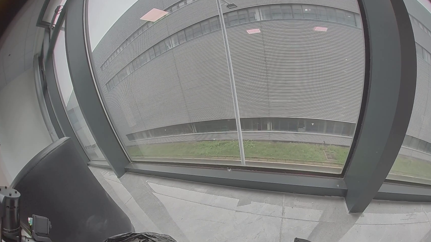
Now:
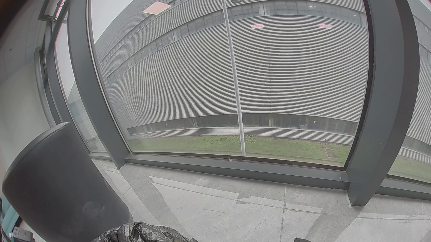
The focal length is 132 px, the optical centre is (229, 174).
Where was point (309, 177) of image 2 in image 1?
[307, 186]
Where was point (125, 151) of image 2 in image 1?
[125, 160]
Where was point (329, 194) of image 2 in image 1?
[327, 202]
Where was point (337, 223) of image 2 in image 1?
[335, 231]
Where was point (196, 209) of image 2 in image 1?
[197, 220]
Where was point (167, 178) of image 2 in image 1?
[167, 188]
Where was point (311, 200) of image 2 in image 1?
[309, 208]
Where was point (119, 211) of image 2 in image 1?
[121, 223]
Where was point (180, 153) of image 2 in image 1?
[179, 163]
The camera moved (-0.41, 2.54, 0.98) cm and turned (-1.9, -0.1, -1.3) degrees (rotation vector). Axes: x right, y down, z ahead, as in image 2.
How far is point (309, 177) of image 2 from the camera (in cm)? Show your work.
Match in image 1: (307, 186)
Lens distortion: too large to triangulate
Depth by eye ≈ 46.1 cm
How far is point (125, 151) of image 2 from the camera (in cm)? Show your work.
Match in image 1: (125, 160)
Lens distortion: too large to triangulate
Depth by eye ≈ 88.4 cm
